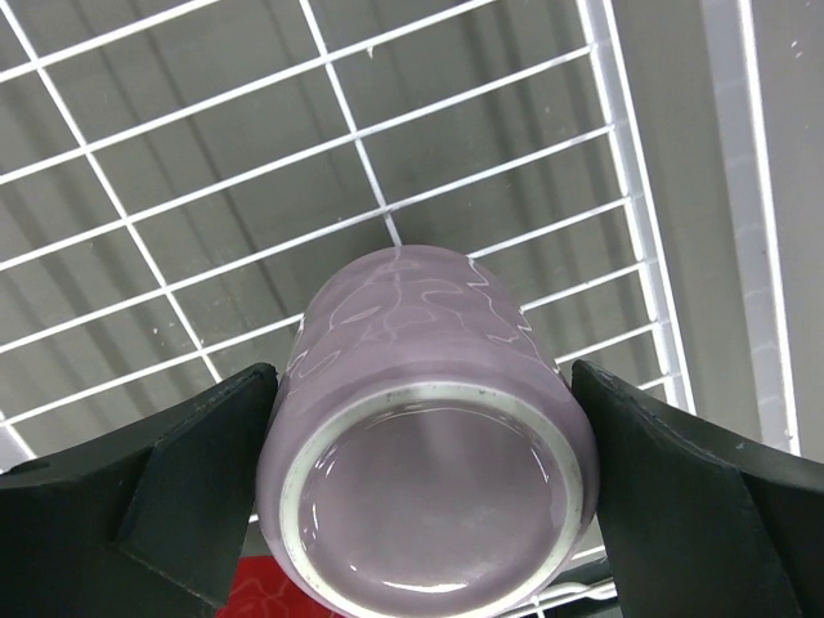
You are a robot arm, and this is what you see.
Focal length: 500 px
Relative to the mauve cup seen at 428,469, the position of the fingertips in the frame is higher.
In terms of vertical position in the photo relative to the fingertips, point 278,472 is further down.
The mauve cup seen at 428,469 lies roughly 0.041 m from the fingertips.
